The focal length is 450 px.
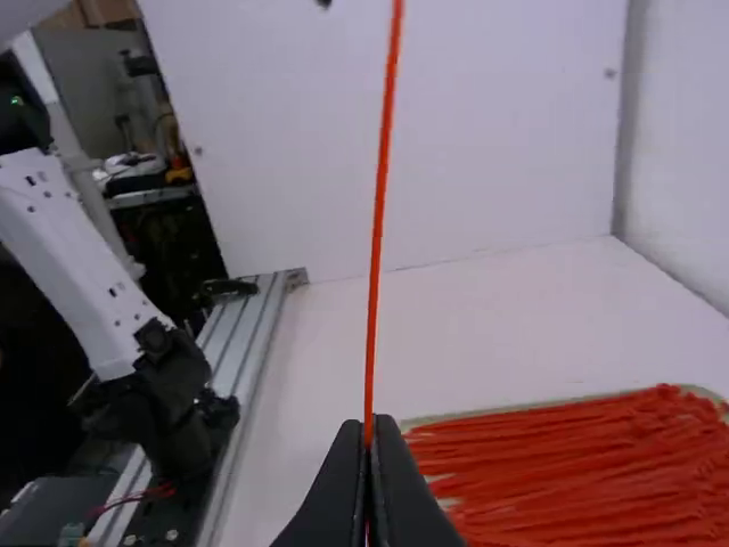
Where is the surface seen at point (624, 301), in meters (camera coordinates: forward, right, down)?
(0.682, 0.398, 0.035)

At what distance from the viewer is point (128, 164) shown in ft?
5.85

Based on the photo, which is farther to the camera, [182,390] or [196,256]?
[196,256]

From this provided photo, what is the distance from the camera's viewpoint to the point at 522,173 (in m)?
0.83

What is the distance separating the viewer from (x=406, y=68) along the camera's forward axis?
29.47 inches

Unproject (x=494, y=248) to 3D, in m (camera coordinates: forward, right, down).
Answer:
(0.892, 0.257, -0.059)

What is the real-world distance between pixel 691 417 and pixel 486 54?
0.61m

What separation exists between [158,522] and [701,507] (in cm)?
48.5

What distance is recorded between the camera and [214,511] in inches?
17.50

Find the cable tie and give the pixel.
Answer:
(379, 228)

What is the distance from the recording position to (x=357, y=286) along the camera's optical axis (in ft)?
2.86

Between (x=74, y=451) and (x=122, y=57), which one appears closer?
(x=122, y=57)

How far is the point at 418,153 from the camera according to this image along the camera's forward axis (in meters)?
0.81

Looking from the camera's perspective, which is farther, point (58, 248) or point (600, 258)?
point (600, 258)

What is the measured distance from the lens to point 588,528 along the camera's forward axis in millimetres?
380

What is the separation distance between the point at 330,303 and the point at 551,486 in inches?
19.52

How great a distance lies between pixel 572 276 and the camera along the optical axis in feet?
2.53

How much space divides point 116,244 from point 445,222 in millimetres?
824
